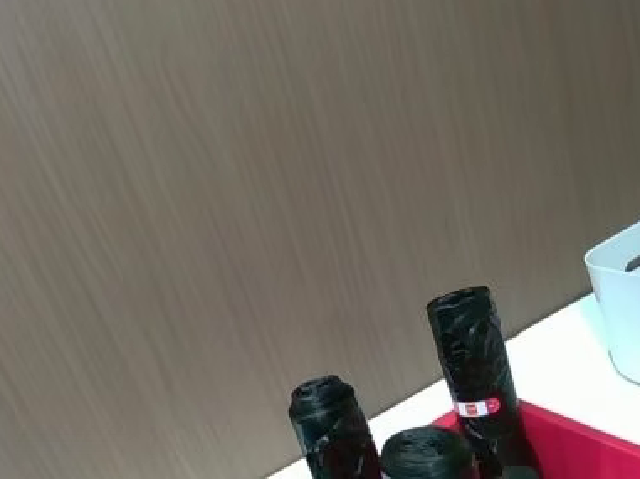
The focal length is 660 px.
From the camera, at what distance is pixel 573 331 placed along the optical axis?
675 millimetres

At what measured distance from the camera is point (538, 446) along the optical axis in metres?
0.46

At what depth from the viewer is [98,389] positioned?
0.52 meters

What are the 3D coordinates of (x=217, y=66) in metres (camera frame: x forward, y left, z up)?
(0.534, 0.080, 0.136)

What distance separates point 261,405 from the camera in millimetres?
586

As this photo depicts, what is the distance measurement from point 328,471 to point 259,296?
222 mm

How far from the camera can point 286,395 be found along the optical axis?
0.60 meters

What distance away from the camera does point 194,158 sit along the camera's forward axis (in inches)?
21.07

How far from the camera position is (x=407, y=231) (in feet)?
2.07

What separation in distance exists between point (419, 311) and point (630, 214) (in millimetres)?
305

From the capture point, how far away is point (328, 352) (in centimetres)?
61.0

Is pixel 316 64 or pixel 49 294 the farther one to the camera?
pixel 316 64

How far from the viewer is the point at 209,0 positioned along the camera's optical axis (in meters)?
0.52

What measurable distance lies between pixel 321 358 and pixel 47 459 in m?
0.24

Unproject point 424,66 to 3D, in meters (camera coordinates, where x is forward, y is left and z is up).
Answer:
(0.613, -0.096, 0.158)

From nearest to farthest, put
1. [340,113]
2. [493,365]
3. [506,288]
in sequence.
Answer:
[493,365] → [340,113] → [506,288]

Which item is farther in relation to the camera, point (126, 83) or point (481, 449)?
point (126, 83)

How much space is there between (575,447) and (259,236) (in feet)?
0.98

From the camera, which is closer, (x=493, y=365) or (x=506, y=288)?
(x=493, y=365)

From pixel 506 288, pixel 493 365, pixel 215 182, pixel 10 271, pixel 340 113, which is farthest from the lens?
pixel 506 288

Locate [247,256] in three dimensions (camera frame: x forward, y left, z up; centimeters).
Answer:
(56.5, 6.1, -1.5)

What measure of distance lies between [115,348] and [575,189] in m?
0.50

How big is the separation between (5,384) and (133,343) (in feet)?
0.32
